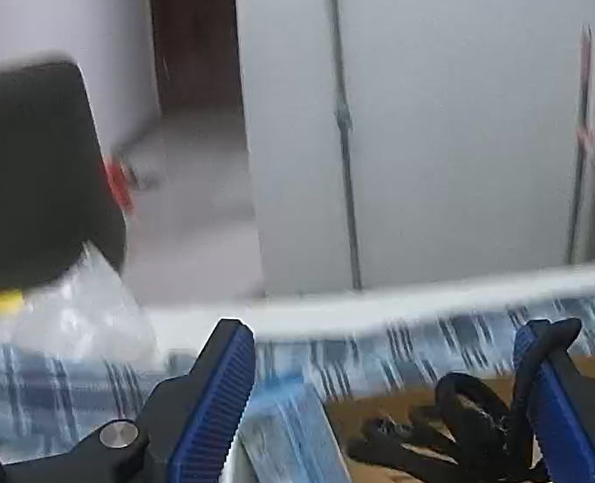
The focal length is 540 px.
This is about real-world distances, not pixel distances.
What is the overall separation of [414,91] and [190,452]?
128.4 cm

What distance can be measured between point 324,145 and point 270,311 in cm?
97.3

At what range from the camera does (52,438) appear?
249mm

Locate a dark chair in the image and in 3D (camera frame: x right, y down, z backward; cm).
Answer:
(18, 169), at (-50.6, -11.5, -86.7)

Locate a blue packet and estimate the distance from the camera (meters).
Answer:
(297, 457), 0.237 meters

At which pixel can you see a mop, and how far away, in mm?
[339, 79], 1253 mm

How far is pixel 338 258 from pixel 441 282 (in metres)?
0.303

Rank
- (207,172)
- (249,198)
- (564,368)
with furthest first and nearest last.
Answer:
(207,172)
(249,198)
(564,368)

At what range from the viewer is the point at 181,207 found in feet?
8.463

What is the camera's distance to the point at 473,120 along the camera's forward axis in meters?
1.281

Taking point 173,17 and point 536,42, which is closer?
point 536,42

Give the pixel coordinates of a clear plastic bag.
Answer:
[79,316]

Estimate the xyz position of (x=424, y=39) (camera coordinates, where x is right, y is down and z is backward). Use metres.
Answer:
(0.299, -0.488, -1.206)

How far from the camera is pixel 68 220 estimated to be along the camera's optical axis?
969mm

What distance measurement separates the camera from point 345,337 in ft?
1.265

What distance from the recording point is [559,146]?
1.286 m

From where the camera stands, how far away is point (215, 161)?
3142mm

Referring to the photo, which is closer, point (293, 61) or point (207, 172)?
point (293, 61)

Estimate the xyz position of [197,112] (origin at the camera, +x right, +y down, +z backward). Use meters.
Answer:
(-0.804, -0.997, -4.096)

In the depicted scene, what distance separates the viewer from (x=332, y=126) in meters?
1.324

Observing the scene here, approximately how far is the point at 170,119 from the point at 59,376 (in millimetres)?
3940
